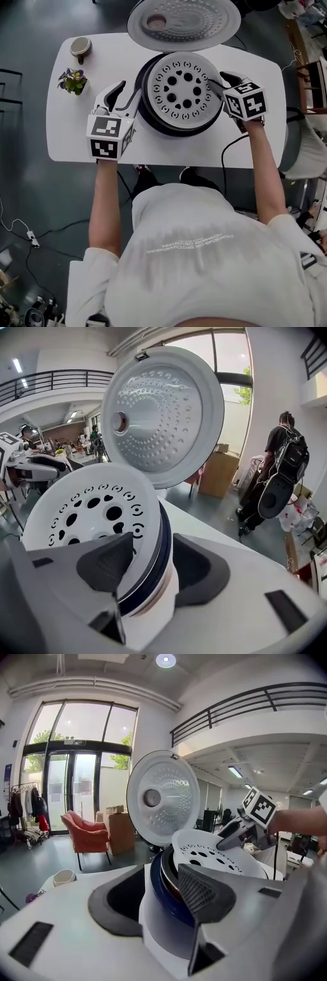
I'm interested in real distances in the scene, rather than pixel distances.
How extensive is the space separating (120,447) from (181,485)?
186.8 centimetres

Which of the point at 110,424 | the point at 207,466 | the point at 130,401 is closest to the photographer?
the point at 130,401

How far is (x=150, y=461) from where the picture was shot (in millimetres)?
176

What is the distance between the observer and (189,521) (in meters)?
0.392

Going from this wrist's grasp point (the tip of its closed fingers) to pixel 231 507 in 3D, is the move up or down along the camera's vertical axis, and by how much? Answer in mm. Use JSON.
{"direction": "down", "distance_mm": 265}

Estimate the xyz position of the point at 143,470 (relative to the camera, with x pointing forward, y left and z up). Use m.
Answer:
(0.190, 0.039, 0.040)

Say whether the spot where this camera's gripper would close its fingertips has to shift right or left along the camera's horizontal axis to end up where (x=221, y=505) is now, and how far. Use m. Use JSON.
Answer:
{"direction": "right", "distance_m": 1.053}

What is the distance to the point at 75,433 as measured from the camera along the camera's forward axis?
369.9 centimetres

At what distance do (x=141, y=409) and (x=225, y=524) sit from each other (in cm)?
164.2

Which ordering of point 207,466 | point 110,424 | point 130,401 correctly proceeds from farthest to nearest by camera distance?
point 207,466, point 110,424, point 130,401

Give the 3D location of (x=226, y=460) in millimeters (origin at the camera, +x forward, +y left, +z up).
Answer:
(1308, -967, 439)

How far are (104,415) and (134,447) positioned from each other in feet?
0.411

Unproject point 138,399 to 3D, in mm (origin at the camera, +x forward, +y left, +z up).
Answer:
(128, 41, 162)

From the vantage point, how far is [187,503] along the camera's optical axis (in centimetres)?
161.0

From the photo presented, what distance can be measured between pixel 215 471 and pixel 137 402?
162.7 cm

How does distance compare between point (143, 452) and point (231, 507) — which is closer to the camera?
point (143, 452)

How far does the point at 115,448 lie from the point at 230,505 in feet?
6.427

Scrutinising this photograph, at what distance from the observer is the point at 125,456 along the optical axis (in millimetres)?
205

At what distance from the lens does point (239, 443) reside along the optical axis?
1.936 meters

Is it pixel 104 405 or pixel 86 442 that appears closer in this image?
pixel 104 405

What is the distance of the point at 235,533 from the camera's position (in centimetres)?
117.2

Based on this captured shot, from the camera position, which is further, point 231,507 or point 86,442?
point 86,442

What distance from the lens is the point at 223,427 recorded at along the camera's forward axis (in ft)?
6.485

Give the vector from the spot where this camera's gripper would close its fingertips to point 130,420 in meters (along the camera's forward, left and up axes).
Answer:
(0.052, 0.046, 0.191)

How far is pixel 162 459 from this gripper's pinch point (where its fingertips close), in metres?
0.121

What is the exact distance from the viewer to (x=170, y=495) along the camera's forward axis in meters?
1.740

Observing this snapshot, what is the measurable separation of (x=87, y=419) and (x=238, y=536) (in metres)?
7.855
